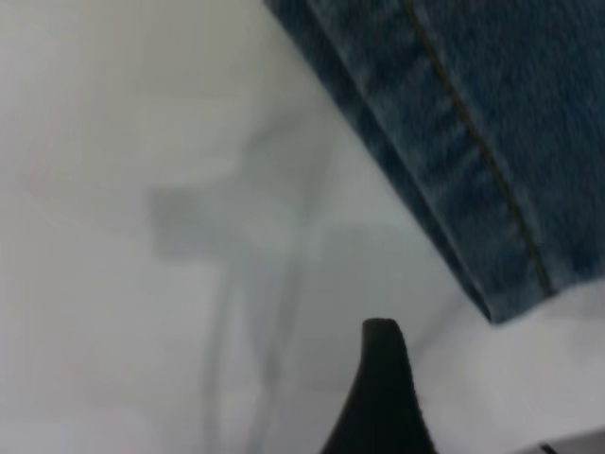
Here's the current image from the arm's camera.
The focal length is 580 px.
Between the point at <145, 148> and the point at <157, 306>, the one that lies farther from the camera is the point at <157, 306>.
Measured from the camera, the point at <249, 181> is 19cm away.
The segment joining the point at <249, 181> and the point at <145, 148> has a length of 4cm.
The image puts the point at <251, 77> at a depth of 18cm.
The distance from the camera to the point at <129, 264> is 22cm.
